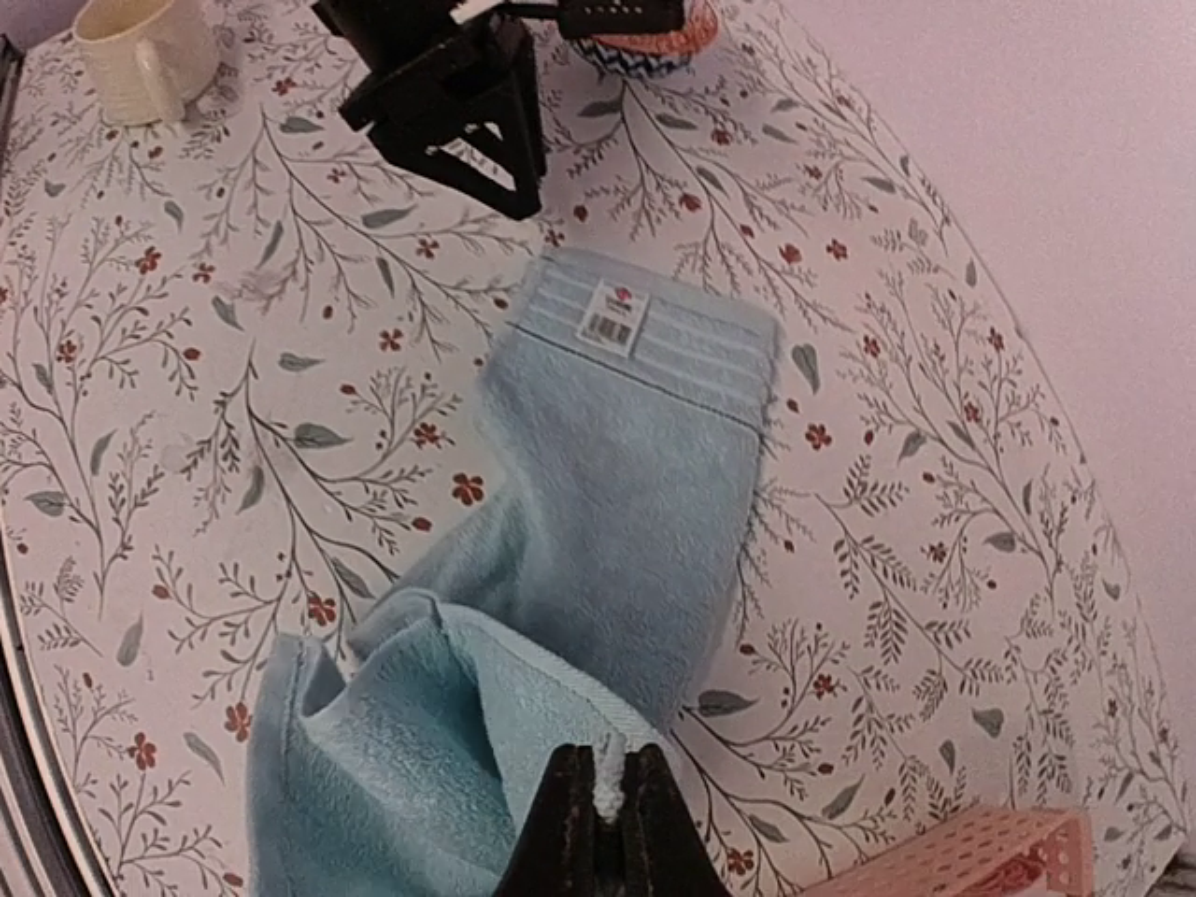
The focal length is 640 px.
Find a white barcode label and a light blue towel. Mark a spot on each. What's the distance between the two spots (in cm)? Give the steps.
White barcode label: pixel (617, 309), depth ≈ 34.9 cm
Light blue towel: pixel (563, 621), depth ≈ 30.0 cm
Difference across the image ≈ 16.3 cm
Depth difference = 34.9 - 30.0 = 4.9 cm
Straight-line distance = sqrt(difference across the image^2 + depth difference^2) = sqrt(16.3^2 + 4.9^2) = 17.0 cm
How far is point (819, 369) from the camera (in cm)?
37.3
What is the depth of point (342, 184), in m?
0.355
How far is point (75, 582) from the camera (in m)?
0.258
